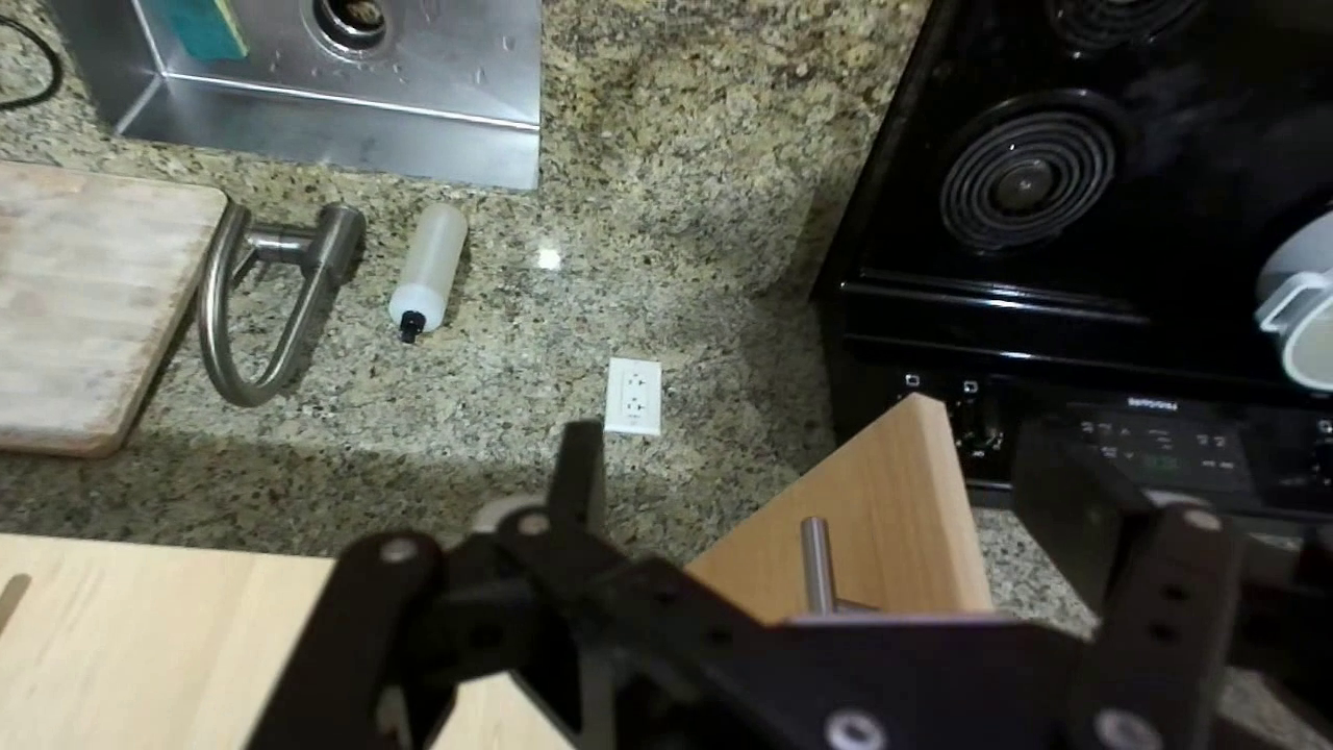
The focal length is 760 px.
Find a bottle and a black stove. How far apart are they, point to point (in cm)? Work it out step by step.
Bottle: at (429, 261), depth ≈ 96.5 cm
Black stove: at (1041, 261), depth ≈ 96.1 cm
Offset in the image plane ≈ 77.1 cm
Depth offset = 96.5 − 96.1 = 0.4 cm
Total distance = √(offset in the image plane² + depth offset²) = √(77.1² + 0.4²) = 77.1 cm
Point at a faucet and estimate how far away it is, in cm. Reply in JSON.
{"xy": [331, 246], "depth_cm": 100.6}
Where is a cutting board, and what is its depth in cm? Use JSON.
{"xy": [94, 314], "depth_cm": 89.6}
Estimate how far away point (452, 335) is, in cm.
102.1
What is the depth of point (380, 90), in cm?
104.9
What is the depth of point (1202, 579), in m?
0.097
